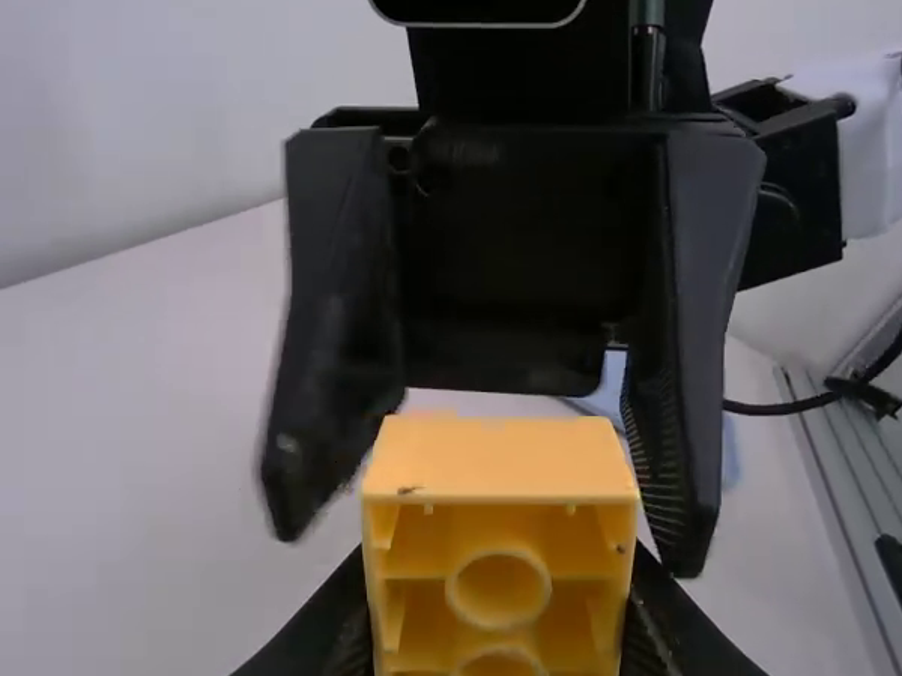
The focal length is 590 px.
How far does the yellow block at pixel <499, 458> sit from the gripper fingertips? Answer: About 1.1 in.
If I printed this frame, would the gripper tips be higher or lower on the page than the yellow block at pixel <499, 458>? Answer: Lower.
